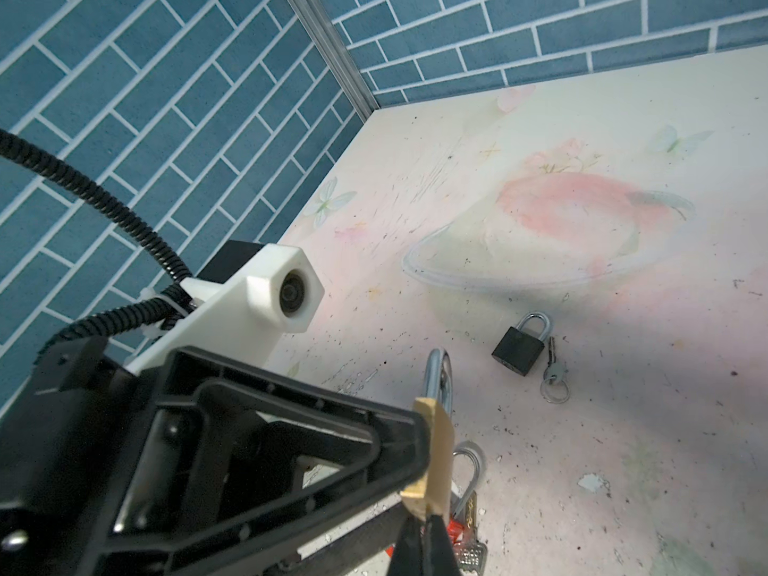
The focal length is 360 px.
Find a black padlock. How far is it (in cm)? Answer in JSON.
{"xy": [517, 350], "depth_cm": 28.5}
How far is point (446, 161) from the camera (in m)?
0.485
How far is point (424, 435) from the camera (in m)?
0.099
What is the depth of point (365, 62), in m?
0.658
